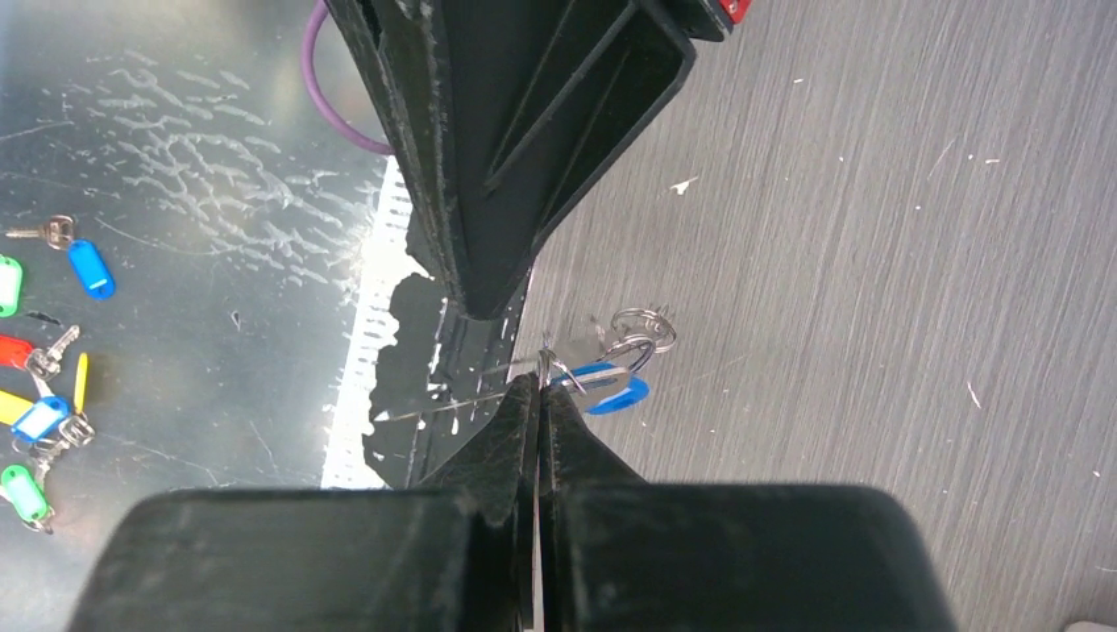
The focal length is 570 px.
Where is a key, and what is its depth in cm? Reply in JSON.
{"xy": [55, 231], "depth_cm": 44.9}
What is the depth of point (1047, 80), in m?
0.440
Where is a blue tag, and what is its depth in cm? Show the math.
Pixel: (87, 262)
Opposite edges: (75, 241), (105, 297)
Size in pixels = sqrt((105 - 75)^2 + (297 - 241)^2) = 64 px
Real size ≈ 4.9 cm
Depth = focal length * real size / size in pixels = 570 * 4.9 / 64 = 43.6 cm
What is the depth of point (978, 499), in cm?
46.9
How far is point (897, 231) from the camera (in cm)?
45.1
